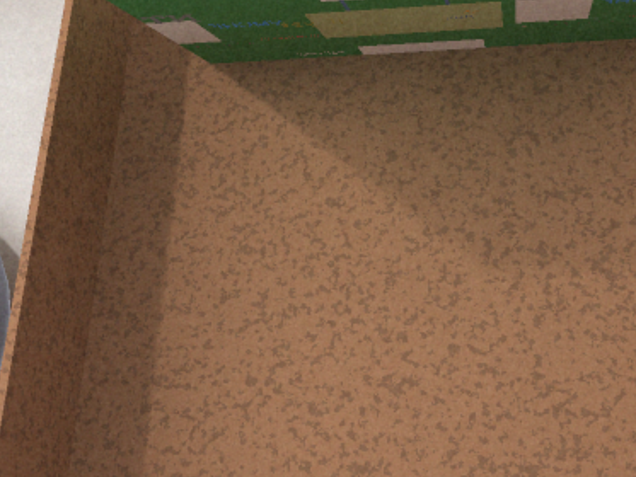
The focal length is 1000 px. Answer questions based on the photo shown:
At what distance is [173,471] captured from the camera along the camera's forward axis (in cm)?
50.0

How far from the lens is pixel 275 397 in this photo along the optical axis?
1.659ft

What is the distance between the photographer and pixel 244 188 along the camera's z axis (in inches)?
22.11

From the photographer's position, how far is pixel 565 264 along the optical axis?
504 mm

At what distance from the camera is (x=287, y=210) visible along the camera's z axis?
550 mm

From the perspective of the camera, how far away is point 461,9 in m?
0.482

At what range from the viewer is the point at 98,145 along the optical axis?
0.568m

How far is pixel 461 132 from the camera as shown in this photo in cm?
54.9

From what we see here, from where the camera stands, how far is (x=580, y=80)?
548 mm
